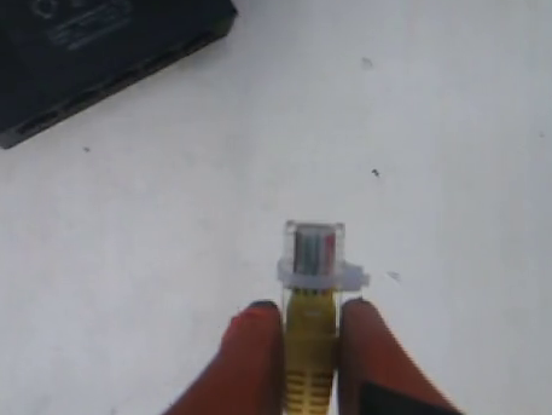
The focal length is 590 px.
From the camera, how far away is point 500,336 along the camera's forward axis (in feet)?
0.754

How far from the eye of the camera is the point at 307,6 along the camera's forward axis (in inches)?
8.60

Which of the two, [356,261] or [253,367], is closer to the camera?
[253,367]

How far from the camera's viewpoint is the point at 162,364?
0.201 metres

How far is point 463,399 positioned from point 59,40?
0.612 ft

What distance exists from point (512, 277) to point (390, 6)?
11.6 cm

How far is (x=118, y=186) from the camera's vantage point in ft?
0.659

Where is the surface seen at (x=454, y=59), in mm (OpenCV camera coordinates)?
(71, -58, 231)

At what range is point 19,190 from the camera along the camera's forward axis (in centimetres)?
19.4

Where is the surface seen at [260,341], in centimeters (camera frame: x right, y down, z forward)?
(-0.2, 2.2, 9.8)

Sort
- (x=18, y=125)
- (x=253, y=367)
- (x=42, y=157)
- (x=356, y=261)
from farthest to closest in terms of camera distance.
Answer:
(x=356, y=261) > (x=42, y=157) > (x=18, y=125) > (x=253, y=367)

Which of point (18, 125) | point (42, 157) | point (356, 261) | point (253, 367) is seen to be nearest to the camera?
point (253, 367)

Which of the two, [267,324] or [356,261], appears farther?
[356,261]

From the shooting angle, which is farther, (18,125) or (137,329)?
(137,329)

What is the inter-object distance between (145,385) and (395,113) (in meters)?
0.131

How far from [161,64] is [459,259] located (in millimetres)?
131

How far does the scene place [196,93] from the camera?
20.8 centimetres

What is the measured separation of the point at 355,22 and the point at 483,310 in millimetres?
121

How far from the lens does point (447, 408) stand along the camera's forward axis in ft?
0.261

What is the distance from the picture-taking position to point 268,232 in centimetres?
21.1

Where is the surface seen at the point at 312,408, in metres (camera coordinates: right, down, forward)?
(0.007, 0.039, 0.116)

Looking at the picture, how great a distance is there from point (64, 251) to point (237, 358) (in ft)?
0.397

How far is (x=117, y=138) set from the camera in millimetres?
201
